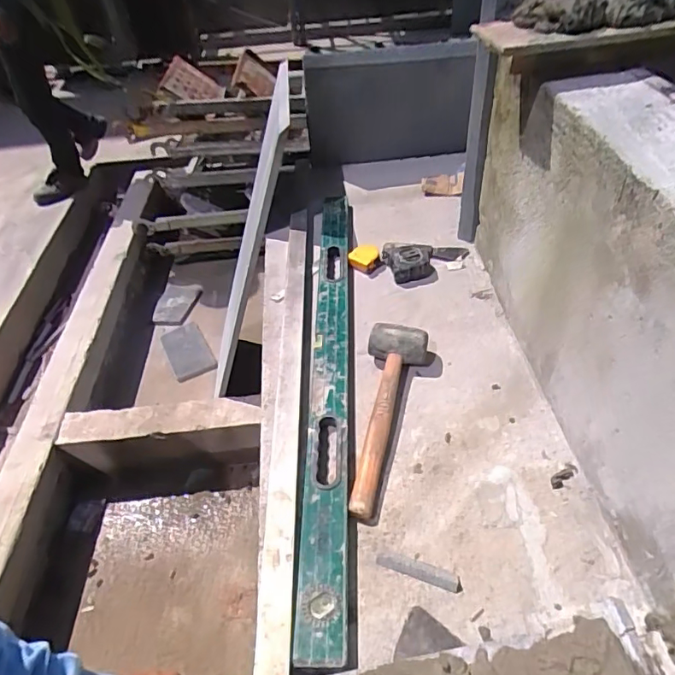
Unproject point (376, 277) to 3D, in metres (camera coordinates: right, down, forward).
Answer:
(0.082, -0.126, 1.098)

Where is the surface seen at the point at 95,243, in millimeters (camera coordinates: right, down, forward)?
(-1233, -476, 2665)

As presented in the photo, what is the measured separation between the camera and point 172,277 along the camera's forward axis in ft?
8.482

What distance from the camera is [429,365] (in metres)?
0.899

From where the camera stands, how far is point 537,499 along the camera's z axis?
709mm

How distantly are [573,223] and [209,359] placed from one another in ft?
5.310

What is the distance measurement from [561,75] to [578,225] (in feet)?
0.840

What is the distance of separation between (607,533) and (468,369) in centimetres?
32.2

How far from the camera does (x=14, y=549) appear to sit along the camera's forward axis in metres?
1.359

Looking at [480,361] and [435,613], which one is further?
[480,361]

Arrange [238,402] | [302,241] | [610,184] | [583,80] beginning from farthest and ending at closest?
1. [238,402]
2. [302,241]
3. [583,80]
4. [610,184]

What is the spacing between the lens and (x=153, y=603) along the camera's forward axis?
1.370 meters

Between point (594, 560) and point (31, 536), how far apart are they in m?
1.462

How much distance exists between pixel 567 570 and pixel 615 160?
487 millimetres

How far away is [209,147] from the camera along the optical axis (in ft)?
8.401

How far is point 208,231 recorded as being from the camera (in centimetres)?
257.2

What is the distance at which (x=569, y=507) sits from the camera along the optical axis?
0.695 m

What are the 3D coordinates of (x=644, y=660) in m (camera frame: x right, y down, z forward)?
(0.330, 0.346, 0.562)

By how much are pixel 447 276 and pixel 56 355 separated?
132.4cm

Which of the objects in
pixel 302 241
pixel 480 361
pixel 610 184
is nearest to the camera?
pixel 610 184

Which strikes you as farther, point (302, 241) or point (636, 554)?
point (302, 241)

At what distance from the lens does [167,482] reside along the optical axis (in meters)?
1.656
